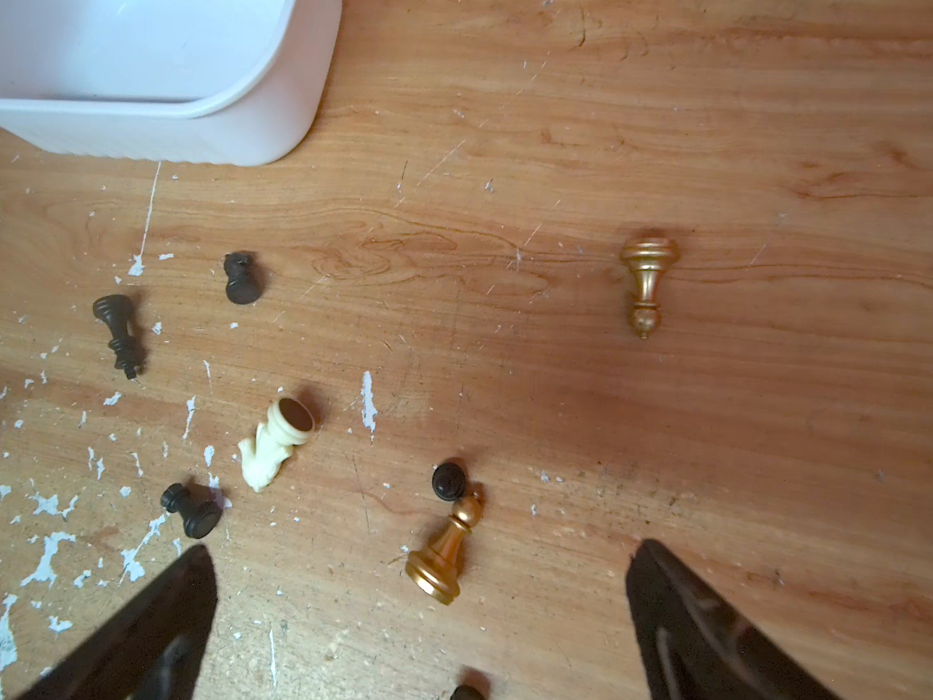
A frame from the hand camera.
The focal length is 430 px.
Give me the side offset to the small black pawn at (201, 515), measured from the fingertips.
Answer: 4.4 inches to the left
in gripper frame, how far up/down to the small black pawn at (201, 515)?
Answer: 3.4 inches down
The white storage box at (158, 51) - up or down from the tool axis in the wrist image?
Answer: up
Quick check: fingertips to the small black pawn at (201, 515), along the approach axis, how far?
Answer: 3.4 inches
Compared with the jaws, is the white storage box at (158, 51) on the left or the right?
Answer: left
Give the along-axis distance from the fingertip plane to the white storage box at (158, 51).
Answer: 11.8 inches
